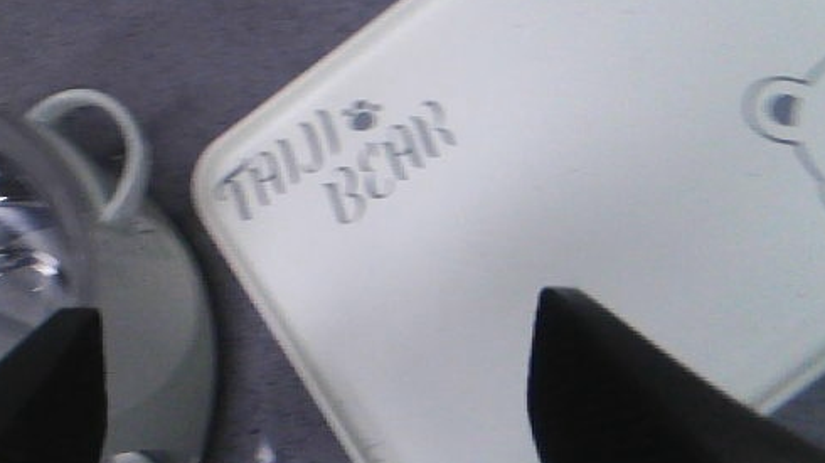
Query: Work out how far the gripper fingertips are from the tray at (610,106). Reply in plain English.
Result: From the fingertips, the distance to the tray at (610,106) comes to 35.1 cm.
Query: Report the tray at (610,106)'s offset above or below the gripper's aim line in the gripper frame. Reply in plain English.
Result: The up/down offset of the tray at (610,106) from the tool axis, in gripper coordinates, is 7.1 cm down.
